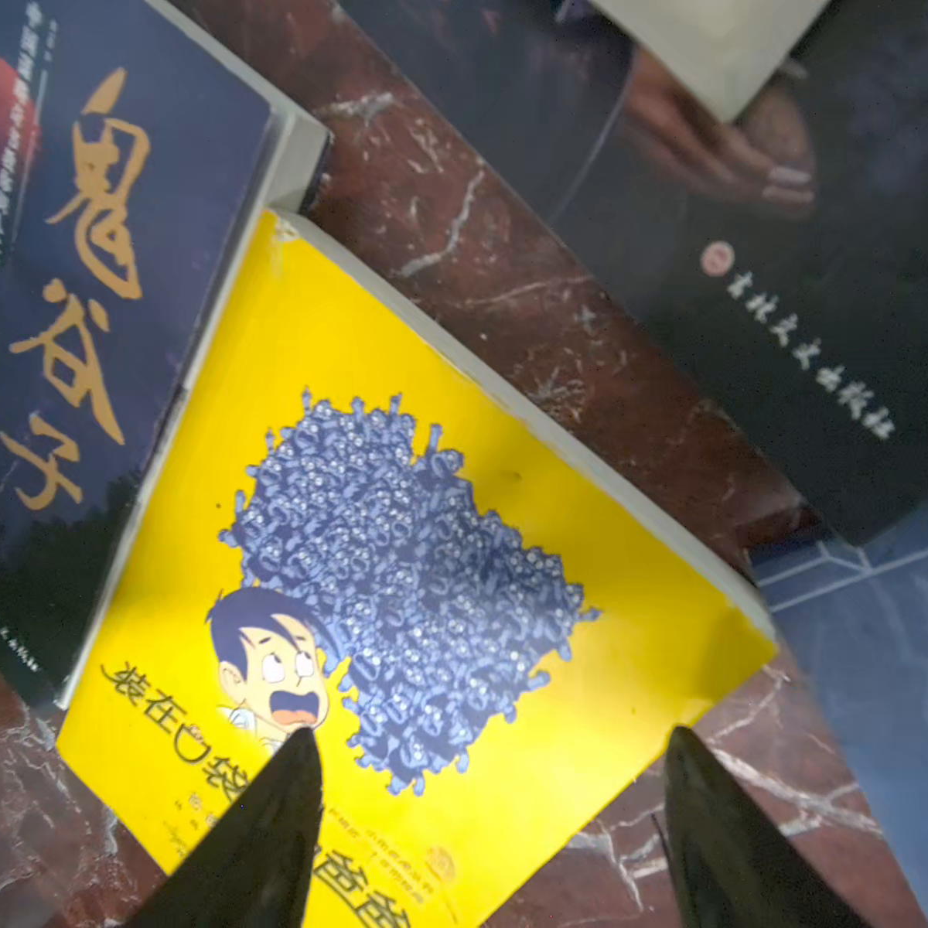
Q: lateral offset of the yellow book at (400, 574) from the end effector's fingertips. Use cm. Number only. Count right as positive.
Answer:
-2.3
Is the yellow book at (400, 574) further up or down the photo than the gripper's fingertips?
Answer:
Up.
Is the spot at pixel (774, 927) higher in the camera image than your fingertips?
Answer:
No.
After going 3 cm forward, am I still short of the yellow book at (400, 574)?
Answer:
Yes.
